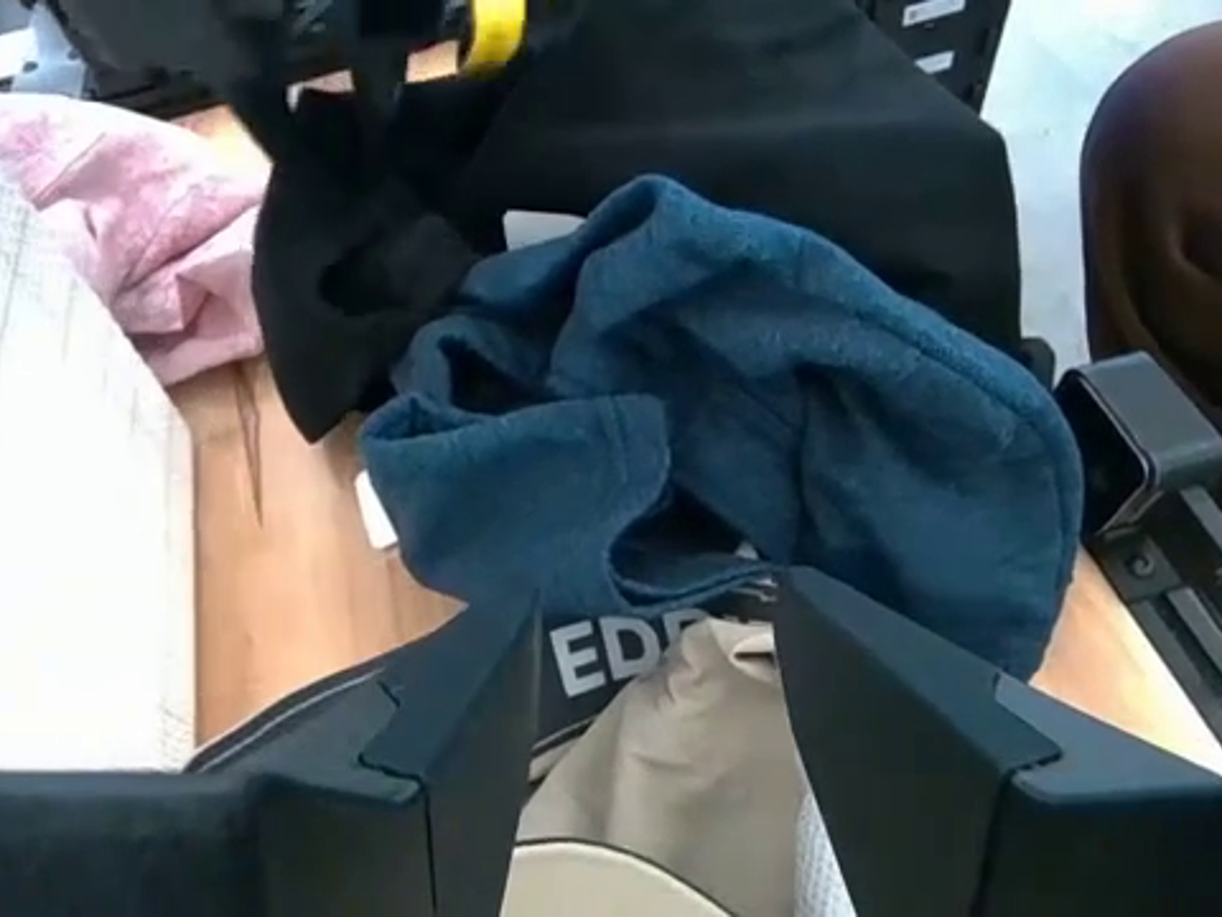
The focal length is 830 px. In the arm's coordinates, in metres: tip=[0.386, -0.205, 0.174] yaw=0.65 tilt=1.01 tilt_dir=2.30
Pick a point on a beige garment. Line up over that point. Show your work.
Beige garment: at (663, 762)
Where the gripper would land: (698, 833)
Error right in the image ≈ -0.008 m
Error up in the image ≈ 0.016 m
Image right, in the arm's axes = (cos(yaw), sin(yaw)) = (cos(0.65), sin(0.65)) = (0.796, 0.605)
Image up, in the arm's axes = (-sin(yaw), cos(yaw)) = (-0.605, 0.796)
Move = error right × image right + error up × image up = -0.008 × (0.796, 0.605) + 0.016 × (-0.605, 0.796) = (-0.016, 0.008) m
Target = tip + move = (0.386, -0.205) + (-0.016, 0.008) = (0.370, -0.197) m
Distance to move = √((-0.016)² + 0.008²) = 0.018 m
Lined up before the move (within 0.02 m)? 0.018 < 0.02, so yes
